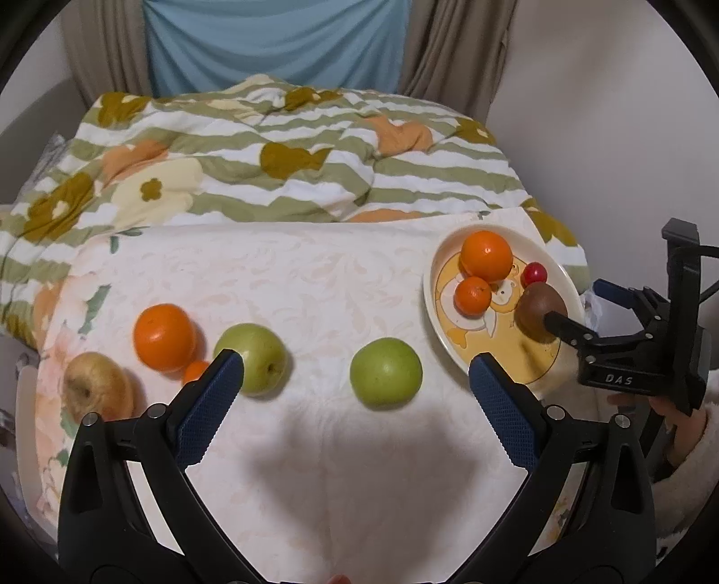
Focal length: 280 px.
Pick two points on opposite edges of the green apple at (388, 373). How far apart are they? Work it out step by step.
Physical size ≈ 5.2 cm
Endpoints: (351, 386), (421, 362)
Size in pixels = √((421 − 351)² + (386 − 362)²) = 74 px
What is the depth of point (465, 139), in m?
0.836
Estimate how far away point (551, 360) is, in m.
0.228
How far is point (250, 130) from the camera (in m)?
0.674
